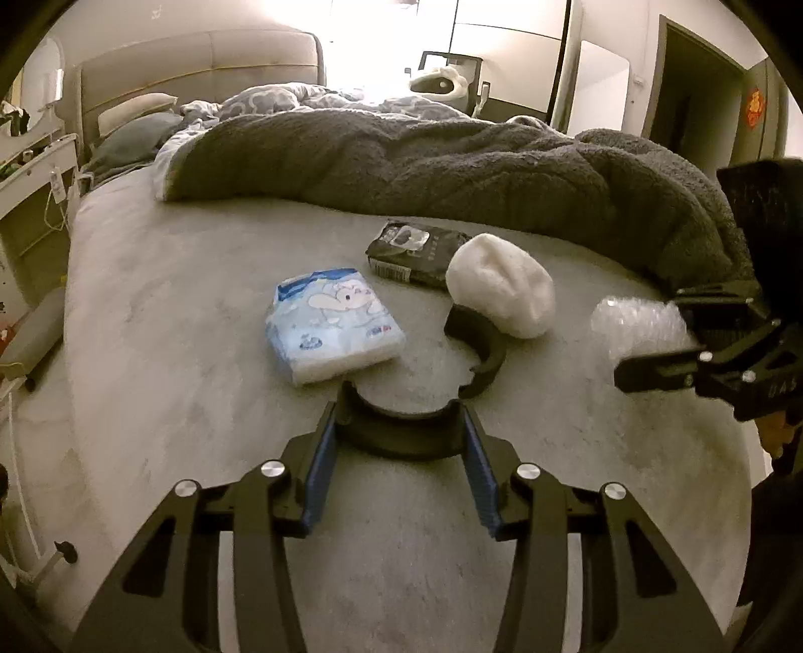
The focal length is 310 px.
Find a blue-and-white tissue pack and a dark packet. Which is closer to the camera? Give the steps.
Blue-and-white tissue pack: pixel (330, 324), depth ≈ 14.5 cm
Dark packet: pixel (411, 251), depth ≈ 20.2 cm
Compare the depths: 14.5 < 20.2
Closer: blue-and-white tissue pack
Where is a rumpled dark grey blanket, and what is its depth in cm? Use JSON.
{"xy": [452, 166], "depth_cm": 26.7}
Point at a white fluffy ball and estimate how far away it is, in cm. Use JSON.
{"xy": [502, 294], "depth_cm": 14.9}
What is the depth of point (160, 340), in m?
0.147
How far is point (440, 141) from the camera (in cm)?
33.7
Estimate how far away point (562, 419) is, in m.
0.134
